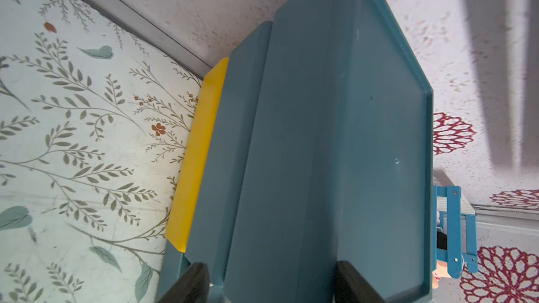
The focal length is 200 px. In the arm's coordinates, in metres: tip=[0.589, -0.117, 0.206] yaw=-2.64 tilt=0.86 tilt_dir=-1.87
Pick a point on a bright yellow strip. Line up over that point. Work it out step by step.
Bright yellow strip: pixel (177, 233)
Where the gripper would land: (273, 271)
Gap right in the picture: about -0.004 m
Gap up in the picture: about -0.011 m, after correcting for the viewing angle (in raw pixels, the point is above the landing spot)
Picture right, in the arm's axes = (cos(yaw), sin(yaw)) = (cos(-2.64), sin(-2.64)) = (-0.877, -0.481)
Picture up, in the arm's axes = (-sin(yaw), cos(yaw)) = (0.481, -0.877)
Move = gap right * picture right + gap up * picture up = -0.004 * (-0.877, -0.481) + (-0.011) * (0.481, -0.877) = (-0.002, 0.012) m
Target = tip + move = (0.589, -0.117) + (-0.002, 0.012) = (0.587, -0.105) m
Length of the move = sqrt((-0.002)^2 + 0.012^2) = 0.012 m
Already lined up (within 0.02 m)? 0.012 < 0.02, so yes
